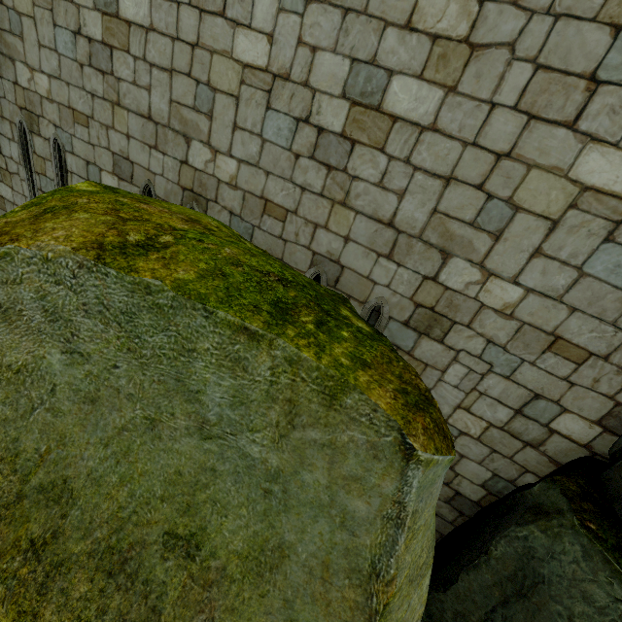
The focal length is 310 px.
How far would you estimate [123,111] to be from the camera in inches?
188

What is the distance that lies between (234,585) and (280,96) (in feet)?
14.9

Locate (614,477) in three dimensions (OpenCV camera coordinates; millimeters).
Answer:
(2848, 1563, 2916)

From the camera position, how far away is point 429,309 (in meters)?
3.93

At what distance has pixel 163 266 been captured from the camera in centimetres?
185

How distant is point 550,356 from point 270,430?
3.48m

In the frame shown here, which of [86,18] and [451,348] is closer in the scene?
[451,348]

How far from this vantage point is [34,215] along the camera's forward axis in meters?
2.28

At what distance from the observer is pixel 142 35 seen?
13.7 ft

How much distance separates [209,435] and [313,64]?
3879mm

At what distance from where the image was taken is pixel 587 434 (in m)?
3.68

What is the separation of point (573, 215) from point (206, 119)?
176 inches

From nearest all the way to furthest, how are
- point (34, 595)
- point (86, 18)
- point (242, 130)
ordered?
point (34, 595) < point (242, 130) < point (86, 18)

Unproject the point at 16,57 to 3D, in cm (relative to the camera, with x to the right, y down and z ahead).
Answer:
(-501, -430, 529)

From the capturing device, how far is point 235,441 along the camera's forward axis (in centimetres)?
173

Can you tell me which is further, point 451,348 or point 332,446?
point 451,348

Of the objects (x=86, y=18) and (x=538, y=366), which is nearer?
(x=538, y=366)

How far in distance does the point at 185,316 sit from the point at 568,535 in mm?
3433

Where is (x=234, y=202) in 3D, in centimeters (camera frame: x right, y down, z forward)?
(-111, -158, 454)

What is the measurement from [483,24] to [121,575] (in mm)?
4925

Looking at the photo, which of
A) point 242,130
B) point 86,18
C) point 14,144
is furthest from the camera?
point 14,144

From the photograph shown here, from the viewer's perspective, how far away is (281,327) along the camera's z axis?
178cm

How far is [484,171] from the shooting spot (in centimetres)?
315
